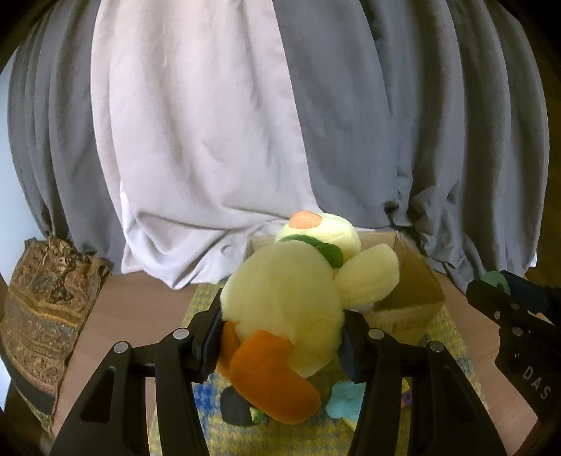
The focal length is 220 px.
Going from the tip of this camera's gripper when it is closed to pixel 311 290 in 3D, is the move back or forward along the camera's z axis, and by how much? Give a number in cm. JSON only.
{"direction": "back", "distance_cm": 4.1}

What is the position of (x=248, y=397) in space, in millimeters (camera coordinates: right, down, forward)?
(-10, 55, 60)

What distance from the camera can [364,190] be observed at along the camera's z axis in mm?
406

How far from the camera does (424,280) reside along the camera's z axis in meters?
0.224

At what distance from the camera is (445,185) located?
30.9cm

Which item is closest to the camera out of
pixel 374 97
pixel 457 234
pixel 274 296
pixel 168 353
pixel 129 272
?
pixel 168 353

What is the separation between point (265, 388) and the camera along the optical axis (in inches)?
2.34

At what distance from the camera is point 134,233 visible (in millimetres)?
363

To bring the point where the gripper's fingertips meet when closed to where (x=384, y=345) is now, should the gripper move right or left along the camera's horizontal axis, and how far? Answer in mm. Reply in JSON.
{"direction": "right", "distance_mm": 40}

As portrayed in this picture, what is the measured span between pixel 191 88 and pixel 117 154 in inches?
6.96

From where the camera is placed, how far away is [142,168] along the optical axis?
29.6 centimetres

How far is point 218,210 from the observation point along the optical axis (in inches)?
17.28

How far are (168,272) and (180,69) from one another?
1.307 feet

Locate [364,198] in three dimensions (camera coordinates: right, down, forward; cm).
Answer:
(17.9, -8.3, 42.0)

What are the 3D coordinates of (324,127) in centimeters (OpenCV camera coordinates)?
(8.7, -21.0, 36.6)

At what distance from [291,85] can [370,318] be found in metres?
0.415

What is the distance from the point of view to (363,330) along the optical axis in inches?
3.13

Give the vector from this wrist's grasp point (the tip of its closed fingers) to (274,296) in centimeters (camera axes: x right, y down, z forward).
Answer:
(-0.1, -1.1, -4.6)

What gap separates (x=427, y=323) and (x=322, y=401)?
173 millimetres

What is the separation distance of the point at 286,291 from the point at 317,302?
0.046 ft

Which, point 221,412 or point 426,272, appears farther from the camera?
point 426,272

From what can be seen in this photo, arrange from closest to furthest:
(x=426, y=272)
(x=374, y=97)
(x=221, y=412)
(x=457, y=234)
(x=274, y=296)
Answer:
(x=274, y=296)
(x=221, y=412)
(x=426, y=272)
(x=374, y=97)
(x=457, y=234)

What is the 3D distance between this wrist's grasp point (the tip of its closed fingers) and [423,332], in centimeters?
21.0

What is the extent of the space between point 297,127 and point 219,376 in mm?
479

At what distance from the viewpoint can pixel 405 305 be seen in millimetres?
271

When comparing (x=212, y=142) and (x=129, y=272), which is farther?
(x=129, y=272)

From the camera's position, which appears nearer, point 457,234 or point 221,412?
point 221,412
